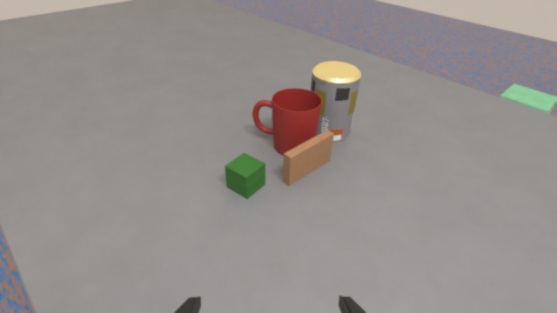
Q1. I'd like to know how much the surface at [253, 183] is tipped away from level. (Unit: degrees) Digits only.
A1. 90

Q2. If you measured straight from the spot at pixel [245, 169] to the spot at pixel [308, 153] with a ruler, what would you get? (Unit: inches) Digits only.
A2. 3.5

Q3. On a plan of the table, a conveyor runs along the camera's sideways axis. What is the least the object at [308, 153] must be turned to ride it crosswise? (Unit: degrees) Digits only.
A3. 46

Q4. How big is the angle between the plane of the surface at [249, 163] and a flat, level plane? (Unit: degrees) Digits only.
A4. 0

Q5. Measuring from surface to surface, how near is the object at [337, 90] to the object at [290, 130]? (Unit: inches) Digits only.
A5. 0.2

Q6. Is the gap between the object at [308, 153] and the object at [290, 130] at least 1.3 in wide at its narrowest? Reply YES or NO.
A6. NO

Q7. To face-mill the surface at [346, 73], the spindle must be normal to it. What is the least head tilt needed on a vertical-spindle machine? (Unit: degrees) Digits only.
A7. 0

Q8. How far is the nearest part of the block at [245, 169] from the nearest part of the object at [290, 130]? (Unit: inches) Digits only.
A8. 2.6

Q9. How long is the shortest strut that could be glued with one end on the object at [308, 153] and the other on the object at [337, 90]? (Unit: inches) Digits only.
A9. 1.6

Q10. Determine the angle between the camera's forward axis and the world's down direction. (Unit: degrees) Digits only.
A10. 52

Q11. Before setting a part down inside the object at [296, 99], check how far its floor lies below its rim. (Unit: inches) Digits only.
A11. 3.2

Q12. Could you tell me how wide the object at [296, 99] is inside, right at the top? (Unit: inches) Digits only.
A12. 2.8

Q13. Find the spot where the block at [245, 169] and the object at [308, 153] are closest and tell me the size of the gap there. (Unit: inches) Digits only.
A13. 1.0

